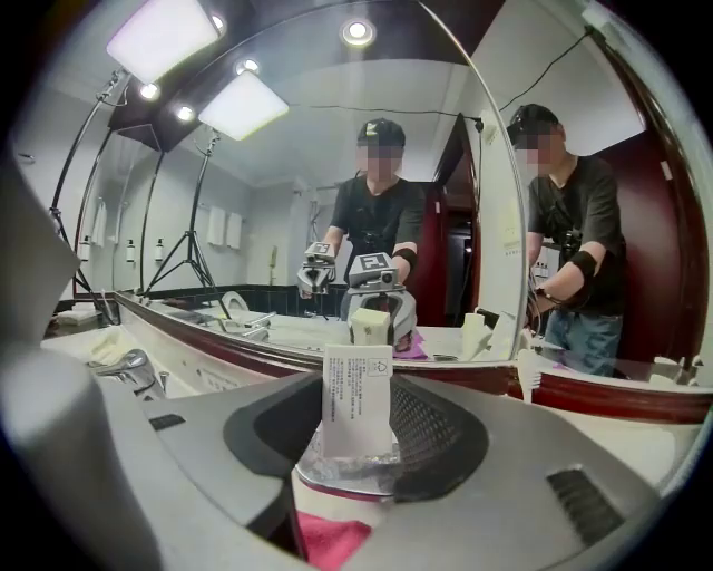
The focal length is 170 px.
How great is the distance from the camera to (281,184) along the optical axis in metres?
1.643

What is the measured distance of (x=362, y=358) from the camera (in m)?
0.108

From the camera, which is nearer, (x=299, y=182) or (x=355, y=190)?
(x=355, y=190)

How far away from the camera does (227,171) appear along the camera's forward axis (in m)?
1.255

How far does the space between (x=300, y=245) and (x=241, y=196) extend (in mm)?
892

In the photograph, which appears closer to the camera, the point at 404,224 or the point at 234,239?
the point at 404,224

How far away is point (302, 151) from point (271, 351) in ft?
6.134

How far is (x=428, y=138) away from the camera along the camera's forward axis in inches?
38.99

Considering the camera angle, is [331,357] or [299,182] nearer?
[331,357]

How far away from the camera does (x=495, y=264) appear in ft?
1.798

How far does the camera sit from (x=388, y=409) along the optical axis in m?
0.100

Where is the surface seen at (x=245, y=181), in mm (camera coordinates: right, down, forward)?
(-1289, -1239, 1499)

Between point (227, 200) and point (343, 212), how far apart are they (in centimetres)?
152.7

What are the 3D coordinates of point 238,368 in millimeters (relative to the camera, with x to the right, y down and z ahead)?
(-148, 97, 170)

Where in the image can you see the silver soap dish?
(334, 474)

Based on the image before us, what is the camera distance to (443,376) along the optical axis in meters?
0.136

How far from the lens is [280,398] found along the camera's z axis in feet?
0.225

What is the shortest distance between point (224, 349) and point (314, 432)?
0.165 m
